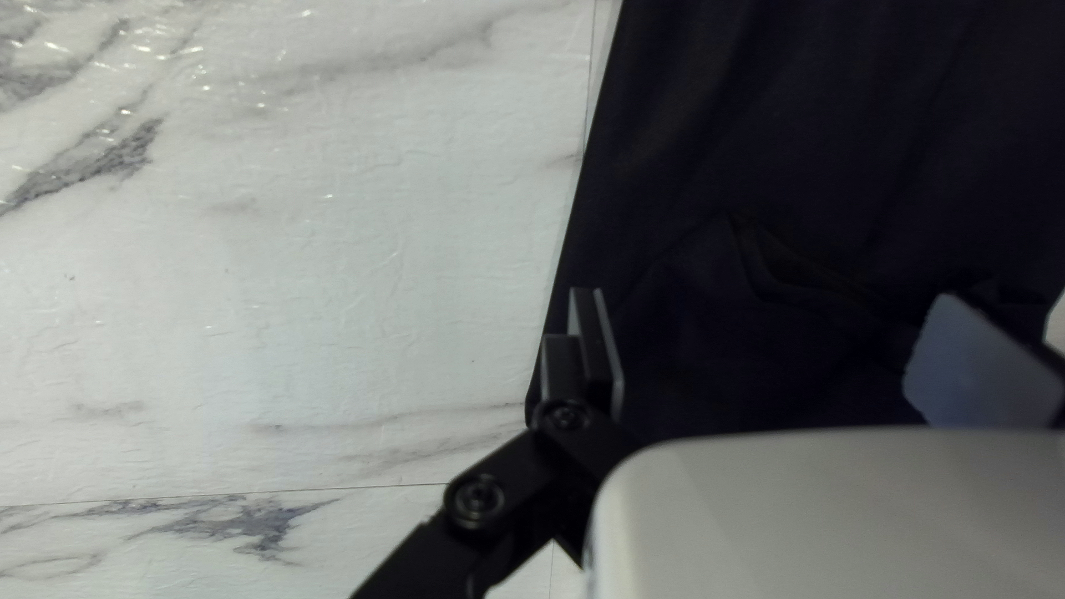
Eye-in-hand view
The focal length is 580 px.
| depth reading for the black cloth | 22.1 cm |
